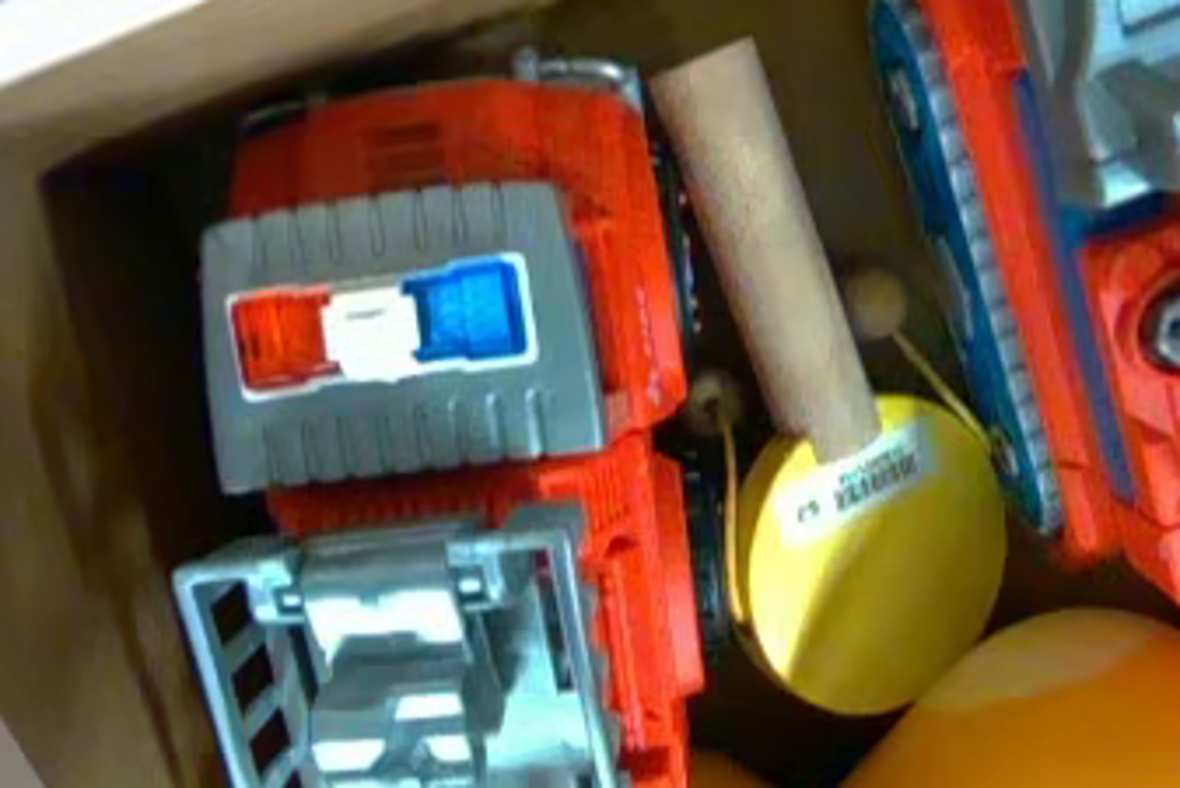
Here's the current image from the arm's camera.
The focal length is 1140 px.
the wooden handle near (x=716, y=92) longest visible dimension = 6 cm.
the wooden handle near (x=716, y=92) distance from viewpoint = 15 cm.
